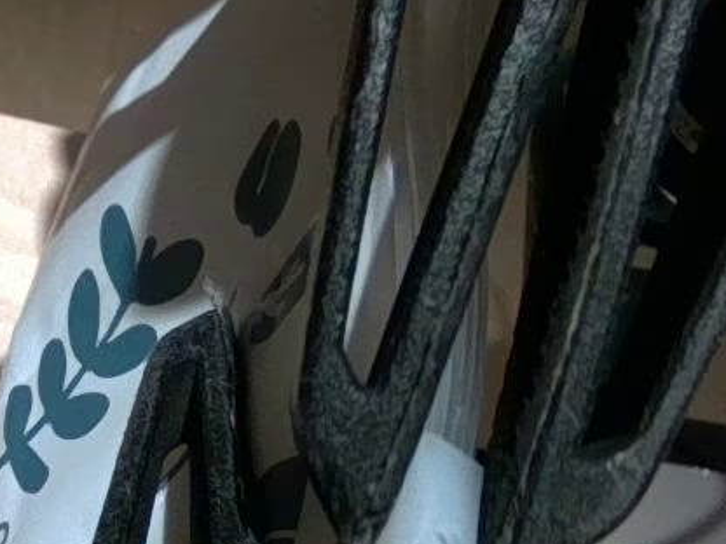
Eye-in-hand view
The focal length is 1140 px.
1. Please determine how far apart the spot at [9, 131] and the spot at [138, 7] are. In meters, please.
1.162
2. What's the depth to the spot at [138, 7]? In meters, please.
1.454
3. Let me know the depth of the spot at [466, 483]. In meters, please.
0.089
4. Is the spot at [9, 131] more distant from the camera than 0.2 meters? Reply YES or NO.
YES.
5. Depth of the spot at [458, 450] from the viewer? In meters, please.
0.090
